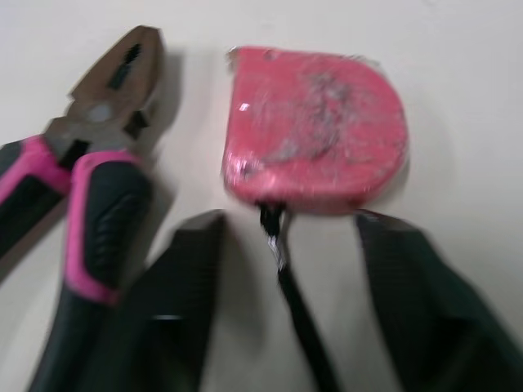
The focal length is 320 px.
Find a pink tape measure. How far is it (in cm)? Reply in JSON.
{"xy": [315, 122], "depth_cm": 10.4}
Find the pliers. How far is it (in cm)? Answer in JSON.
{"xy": [90, 155], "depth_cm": 9.1}
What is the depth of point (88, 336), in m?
0.074
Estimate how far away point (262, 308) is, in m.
0.090
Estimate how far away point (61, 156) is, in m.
0.095
